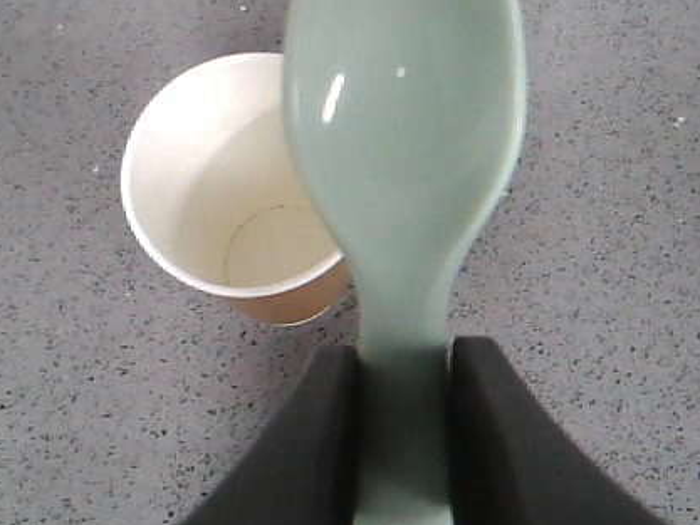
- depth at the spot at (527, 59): 16.7 in
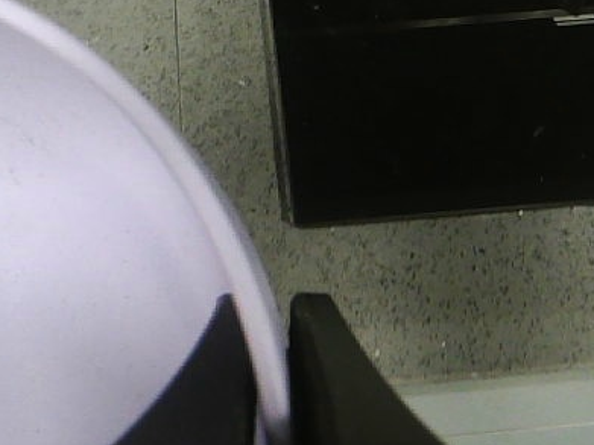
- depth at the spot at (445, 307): 15.6 in
